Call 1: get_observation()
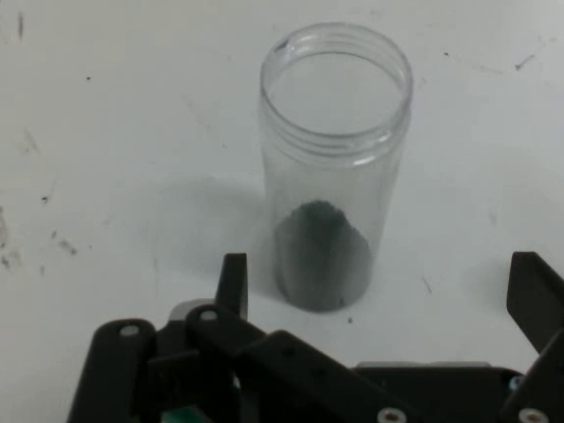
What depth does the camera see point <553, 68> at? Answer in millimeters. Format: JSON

{"result_mm": 467}

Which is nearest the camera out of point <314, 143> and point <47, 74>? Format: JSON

{"result": "point <314, 143>"}

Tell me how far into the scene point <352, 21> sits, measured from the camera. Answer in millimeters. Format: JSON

{"result_mm": 504}

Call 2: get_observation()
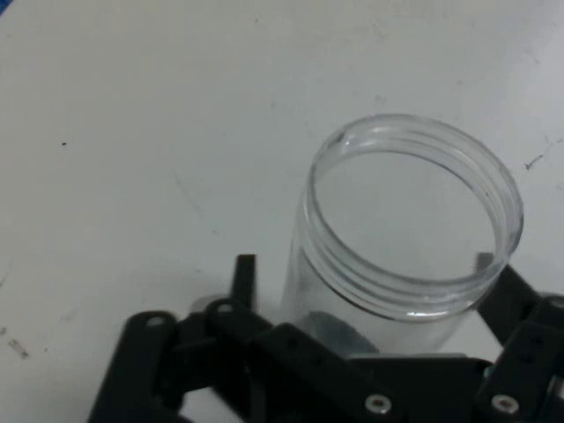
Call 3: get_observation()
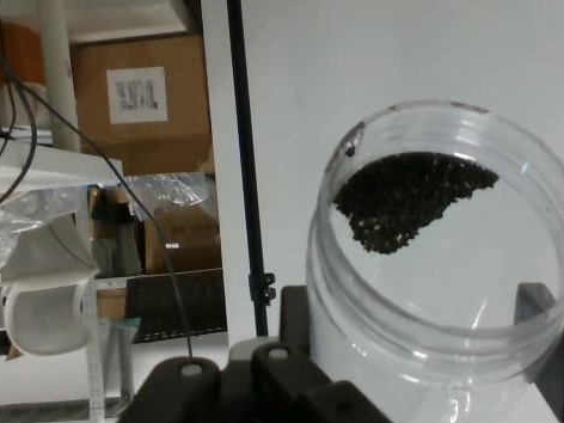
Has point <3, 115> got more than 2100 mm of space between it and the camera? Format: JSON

{"result": false}

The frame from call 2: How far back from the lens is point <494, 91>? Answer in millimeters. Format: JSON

{"result_mm": 452}

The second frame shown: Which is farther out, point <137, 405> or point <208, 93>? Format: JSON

{"result": "point <208, 93>"}

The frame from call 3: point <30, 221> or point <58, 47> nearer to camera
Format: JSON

{"result": "point <58, 47>"}

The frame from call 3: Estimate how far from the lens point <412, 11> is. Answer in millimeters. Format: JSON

{"result_mm": 1081}

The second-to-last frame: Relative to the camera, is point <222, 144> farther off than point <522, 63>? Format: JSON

{"result": false}

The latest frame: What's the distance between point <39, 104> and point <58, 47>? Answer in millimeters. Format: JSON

{"result_mm": 128}

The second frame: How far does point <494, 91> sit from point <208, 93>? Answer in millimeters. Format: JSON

{"result_mm": 239}

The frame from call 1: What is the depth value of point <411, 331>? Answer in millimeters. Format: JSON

{"result_mm": 365}

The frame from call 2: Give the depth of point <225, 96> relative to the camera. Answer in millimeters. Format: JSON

{"result_mm": 429}

